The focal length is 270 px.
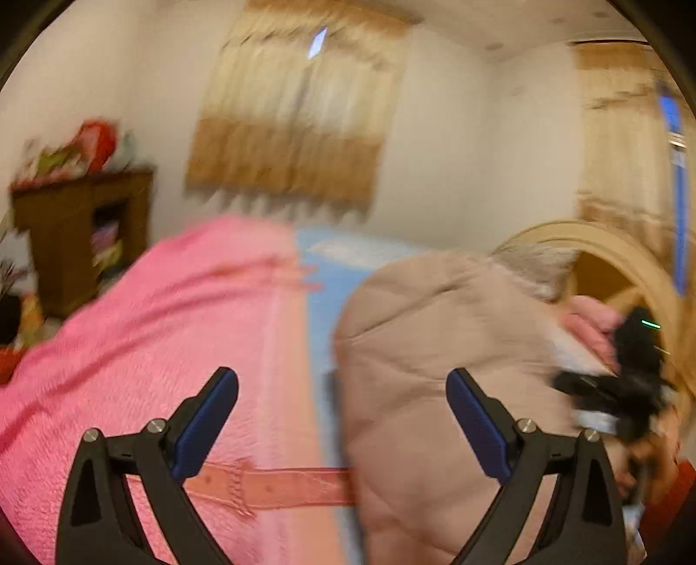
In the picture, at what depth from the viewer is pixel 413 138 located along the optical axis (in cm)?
178.3

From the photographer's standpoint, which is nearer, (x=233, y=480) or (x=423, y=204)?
(x=233, y=480)

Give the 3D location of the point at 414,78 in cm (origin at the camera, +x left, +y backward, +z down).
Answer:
(-59.7, -154.1, -176.3)

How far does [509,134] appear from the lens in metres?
1.517

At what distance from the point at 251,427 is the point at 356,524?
0.143 meters

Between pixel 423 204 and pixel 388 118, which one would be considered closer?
pixel 388 118

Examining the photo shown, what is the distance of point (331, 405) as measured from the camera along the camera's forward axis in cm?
30.2

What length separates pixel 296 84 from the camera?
1.456 meters

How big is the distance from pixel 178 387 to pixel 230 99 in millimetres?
2017

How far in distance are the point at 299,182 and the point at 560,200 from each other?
1.784 meters

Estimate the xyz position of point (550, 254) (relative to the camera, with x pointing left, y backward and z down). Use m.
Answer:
(-1.197, -1.159, -0.247)

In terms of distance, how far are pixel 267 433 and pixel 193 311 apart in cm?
25.3

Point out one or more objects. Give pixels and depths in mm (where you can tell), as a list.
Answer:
- wooden cabinet (74, 235)
- beige quilted puffer jacket (440, 361)
- wooden headboard (609, 261)
- pink bedspread (144, 357): 266 mm

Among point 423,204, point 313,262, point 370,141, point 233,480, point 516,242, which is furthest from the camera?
point 423,204

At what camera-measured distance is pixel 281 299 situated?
0.516m

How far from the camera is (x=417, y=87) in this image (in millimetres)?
1585

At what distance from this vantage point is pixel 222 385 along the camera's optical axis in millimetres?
96

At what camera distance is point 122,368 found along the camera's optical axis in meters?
0.232
